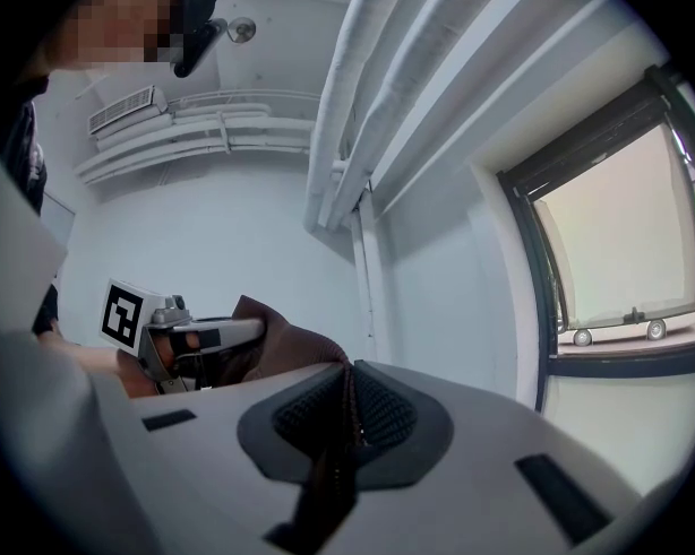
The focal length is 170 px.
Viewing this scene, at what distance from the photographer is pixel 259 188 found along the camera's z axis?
1415 mm

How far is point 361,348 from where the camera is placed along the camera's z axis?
1385mm

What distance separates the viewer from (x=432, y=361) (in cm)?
82.6

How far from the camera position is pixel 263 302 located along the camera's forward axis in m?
1.246

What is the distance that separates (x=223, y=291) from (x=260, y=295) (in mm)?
307

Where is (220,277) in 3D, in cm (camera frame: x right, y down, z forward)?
(-101.0, -0.1, 118.0)

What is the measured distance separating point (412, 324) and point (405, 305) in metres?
0.131

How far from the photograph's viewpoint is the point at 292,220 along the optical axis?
1.447 meters

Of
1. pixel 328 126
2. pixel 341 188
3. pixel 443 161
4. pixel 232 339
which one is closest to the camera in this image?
pixel 232 339

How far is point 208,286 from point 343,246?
1.186 m

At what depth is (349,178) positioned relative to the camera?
89.6 cm

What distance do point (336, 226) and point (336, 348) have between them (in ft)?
4.688

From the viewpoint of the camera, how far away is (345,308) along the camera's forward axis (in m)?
1.423

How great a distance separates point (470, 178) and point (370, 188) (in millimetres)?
708

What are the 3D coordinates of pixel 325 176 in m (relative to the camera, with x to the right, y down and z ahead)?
(-0.123, -0.563, 0.874)

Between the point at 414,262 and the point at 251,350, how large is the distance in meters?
0.951

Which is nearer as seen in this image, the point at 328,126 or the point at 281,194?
the point at 328,126

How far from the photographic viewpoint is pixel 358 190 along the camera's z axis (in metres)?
0.973

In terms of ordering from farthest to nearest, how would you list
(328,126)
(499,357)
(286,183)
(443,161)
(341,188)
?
(286,183) → (341,188) → (443,161) → (328,126) → (499,357)

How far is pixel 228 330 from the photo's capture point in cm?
15.6

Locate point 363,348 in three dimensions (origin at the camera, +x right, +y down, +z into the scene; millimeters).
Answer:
(139, 608, 1391)

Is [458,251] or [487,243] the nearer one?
[487,243]

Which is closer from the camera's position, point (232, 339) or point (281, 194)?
point (232, 339)
